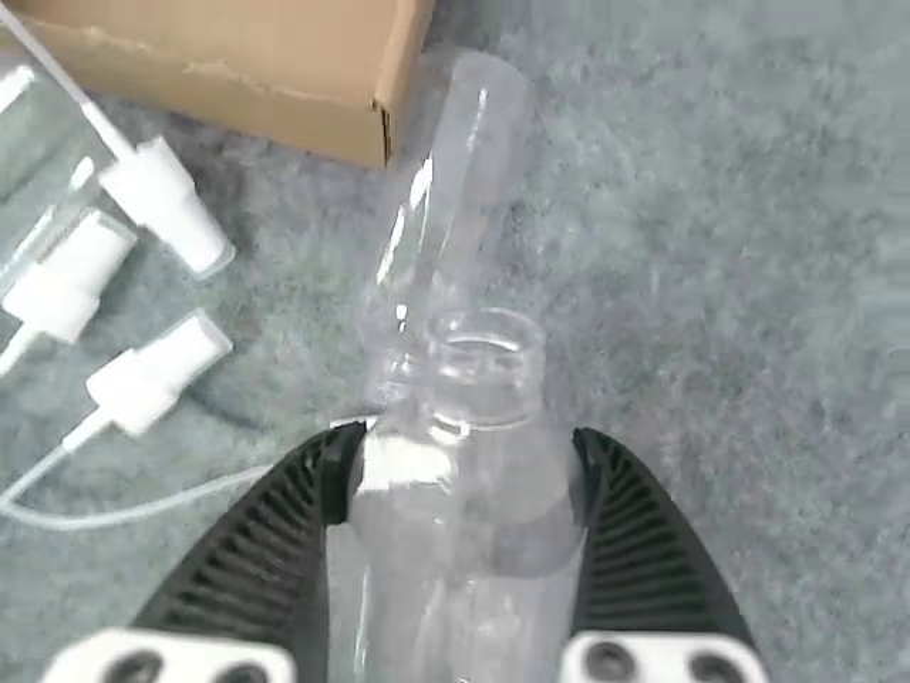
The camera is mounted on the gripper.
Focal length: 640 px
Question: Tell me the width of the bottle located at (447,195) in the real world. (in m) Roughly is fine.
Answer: 0.04 meters

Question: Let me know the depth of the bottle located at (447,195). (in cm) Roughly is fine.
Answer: 23 centimeters

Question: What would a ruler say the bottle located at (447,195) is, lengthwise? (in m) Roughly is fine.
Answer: 0.14 meters

